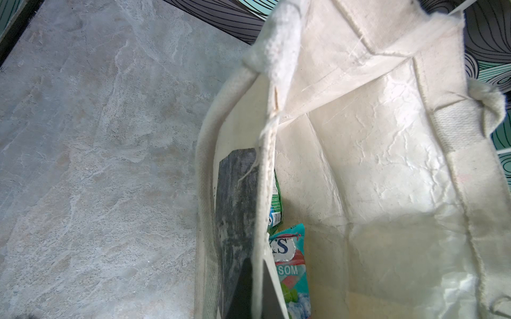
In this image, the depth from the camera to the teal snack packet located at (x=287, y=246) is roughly twenty-six centimetres.
